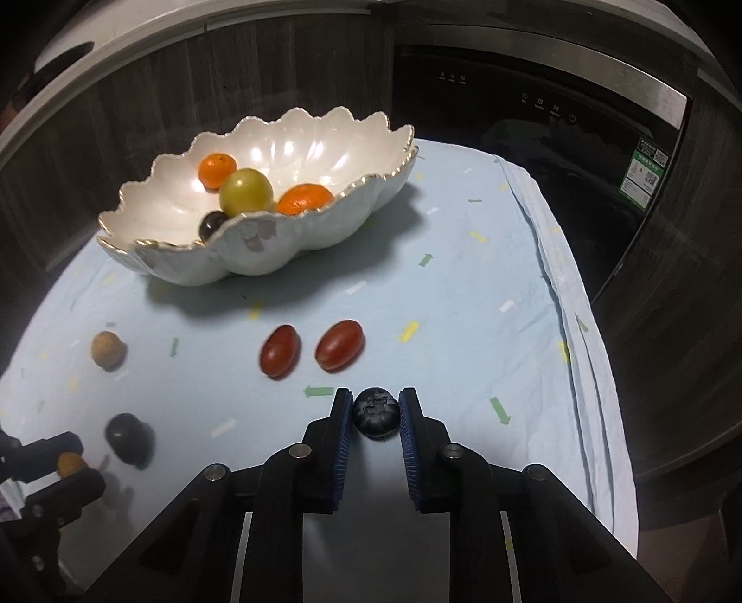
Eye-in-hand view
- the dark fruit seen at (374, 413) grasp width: 0.8in
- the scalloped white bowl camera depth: 9.7in
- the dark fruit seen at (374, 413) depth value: 4.6in
